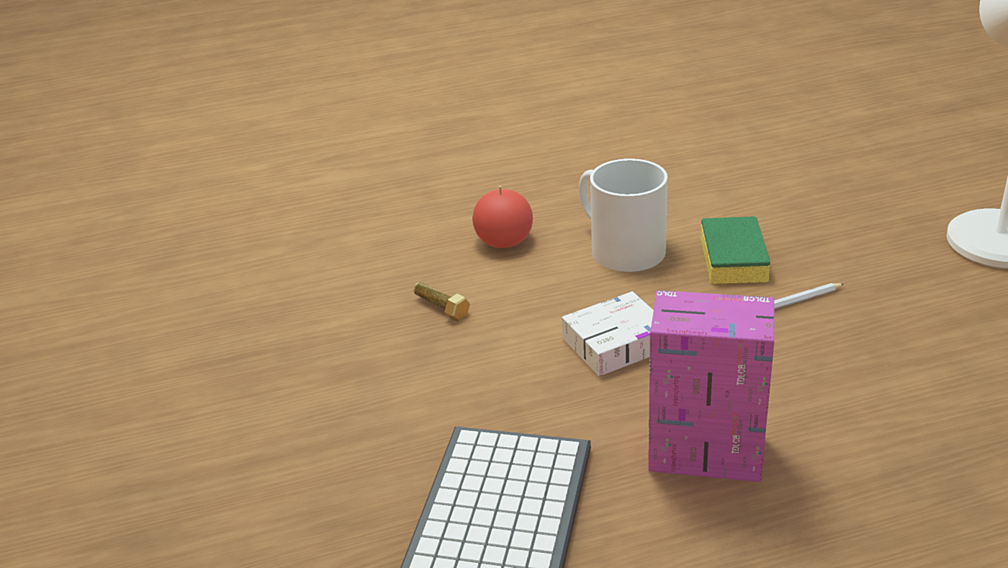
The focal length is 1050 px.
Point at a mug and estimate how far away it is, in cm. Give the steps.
Position in the image: (626, 217)
Endpoints: (623, 159), (623, 271)
Size in pixels = 271 − 159 = 112 px
Physical size ≈ 13.3 cm
Depth = focal length × physical size / size in pixels = 1050 × 13.3 / 112 = 124.7 cm
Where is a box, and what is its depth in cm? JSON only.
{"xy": [610, 333], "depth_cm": 106.7}
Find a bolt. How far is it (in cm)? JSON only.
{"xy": [443, 300], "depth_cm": 115.6}
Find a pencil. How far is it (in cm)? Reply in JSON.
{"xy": [806, 295], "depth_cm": 113.5}
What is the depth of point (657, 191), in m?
1.163
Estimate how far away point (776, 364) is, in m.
1.054
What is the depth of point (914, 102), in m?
1.521
